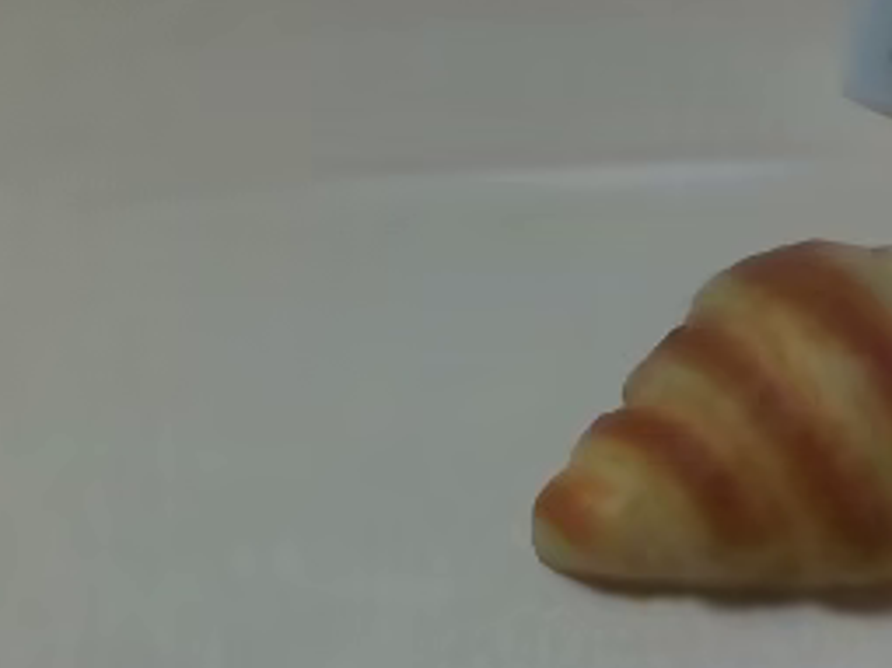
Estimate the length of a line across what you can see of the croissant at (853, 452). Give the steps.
Actual size ≈ 6.7 cm
Opposite edges: (850, 245), (856, 584)
Apparent size = √((856 − 850)² + (584 − 245)²) = 339 px
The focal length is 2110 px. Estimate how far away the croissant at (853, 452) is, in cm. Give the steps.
Distance = focal length × actual size / apparent size = 2110 × 6.7 / 339 = 41.7 cm
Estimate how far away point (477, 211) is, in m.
0.49
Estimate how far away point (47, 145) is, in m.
0.50
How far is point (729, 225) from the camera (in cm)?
49.2
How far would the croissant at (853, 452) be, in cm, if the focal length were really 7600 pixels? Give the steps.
Distance = focal length × actual size / apparent size = 7600 × 6.7 / 339 = 150.2 cm
